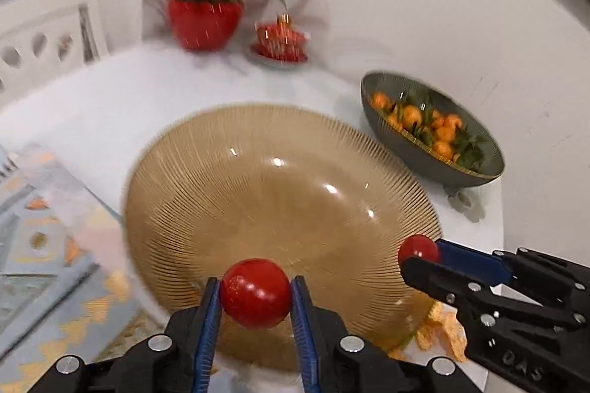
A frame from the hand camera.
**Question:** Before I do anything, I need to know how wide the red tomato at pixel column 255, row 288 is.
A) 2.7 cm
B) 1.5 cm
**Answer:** A) 2.7 cm

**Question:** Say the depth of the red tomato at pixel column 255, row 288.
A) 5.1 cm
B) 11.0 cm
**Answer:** B) 11.0 cm

